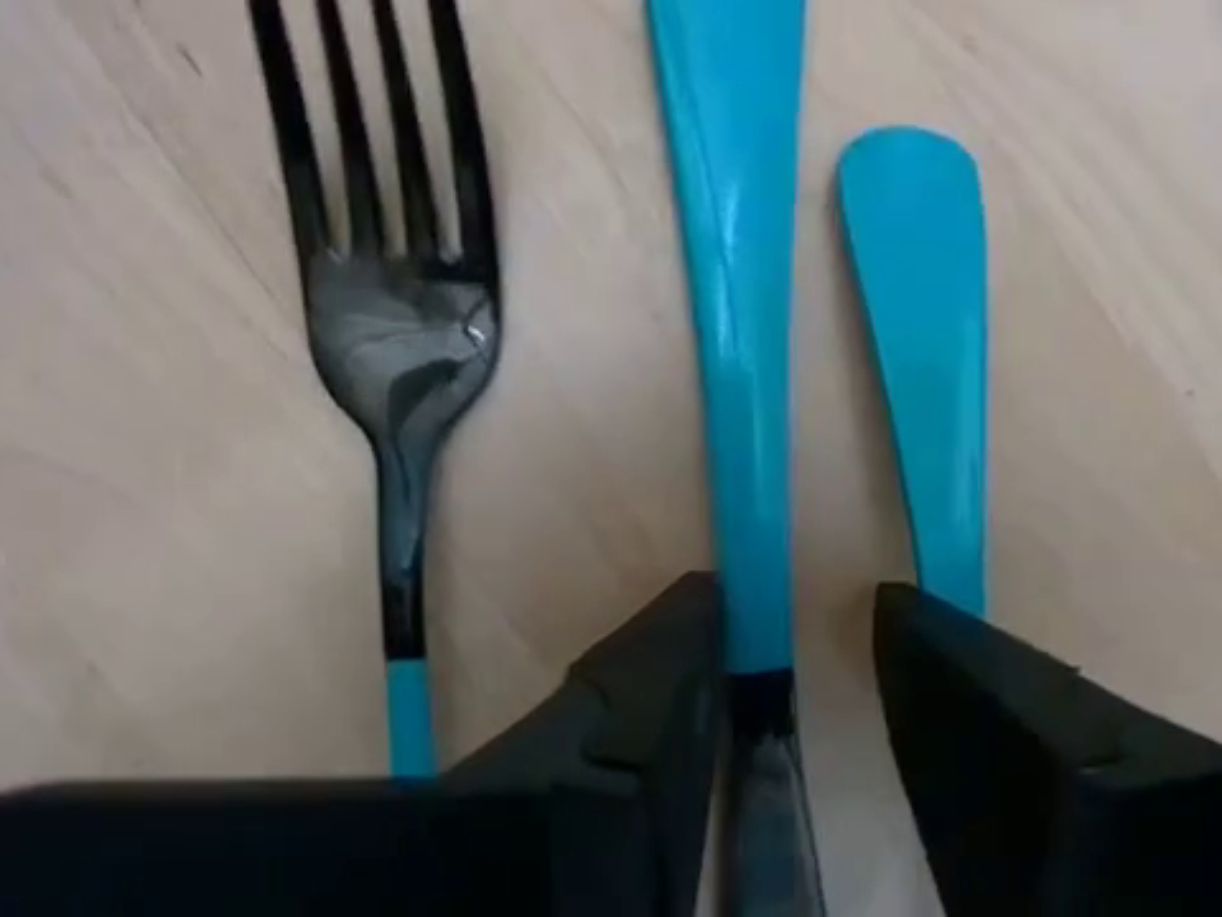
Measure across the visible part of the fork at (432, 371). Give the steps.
Actual size ≈ 2.1 cm
Edges: (330, 390), (496, 360)
Apparent size = √((496 − 330)² + (390 − 360)²) = 169 px
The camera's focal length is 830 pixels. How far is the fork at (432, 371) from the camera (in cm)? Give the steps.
Depth = focal length × actual size ÷ apparent size = 830 × 2.1 ÷ 169 = 10.3 cm
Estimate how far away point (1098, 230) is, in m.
0.120
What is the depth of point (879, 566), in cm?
11.7
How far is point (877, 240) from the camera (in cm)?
10.9
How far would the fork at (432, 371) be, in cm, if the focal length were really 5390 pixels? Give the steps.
Depth = focal length × actual size ÷ apparent size = 5390 × 2.1 ÷ 169 = 67.0 cm
